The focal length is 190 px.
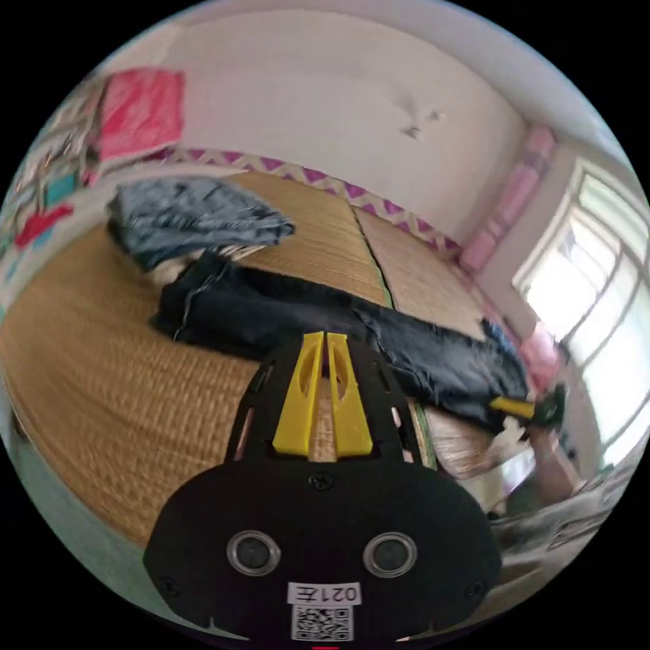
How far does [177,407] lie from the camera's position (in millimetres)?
267

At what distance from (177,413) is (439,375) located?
71.8cm

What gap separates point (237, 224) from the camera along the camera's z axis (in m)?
0.520

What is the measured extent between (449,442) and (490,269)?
10.631ft

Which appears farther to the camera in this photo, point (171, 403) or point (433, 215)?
point (433, 215)

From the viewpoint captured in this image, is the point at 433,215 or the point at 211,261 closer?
the point at 211,261

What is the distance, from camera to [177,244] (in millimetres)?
404

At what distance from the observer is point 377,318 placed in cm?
63.1

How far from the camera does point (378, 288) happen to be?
2.657 ft

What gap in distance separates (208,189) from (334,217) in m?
1.071

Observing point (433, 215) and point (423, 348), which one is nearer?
point (423, 348)

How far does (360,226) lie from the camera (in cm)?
156.3

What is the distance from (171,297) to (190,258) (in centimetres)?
15.5

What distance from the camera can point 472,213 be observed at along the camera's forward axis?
2372 mm

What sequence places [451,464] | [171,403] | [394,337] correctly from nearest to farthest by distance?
[171,403], [451,464], [394,337]

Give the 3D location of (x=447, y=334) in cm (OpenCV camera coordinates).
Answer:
(56.6, 4.2, 79.5)

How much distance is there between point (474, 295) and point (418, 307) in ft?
5.160

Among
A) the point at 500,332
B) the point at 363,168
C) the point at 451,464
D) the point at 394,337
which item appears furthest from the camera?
the point at 363,168

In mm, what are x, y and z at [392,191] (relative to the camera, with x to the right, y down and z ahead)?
(967, -1947, 2356)

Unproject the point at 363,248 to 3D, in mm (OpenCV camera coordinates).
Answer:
(238, -473, 1131)

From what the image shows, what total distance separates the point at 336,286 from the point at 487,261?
3.252m

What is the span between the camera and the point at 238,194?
59.8cm

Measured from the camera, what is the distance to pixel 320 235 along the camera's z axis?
3.288 ft
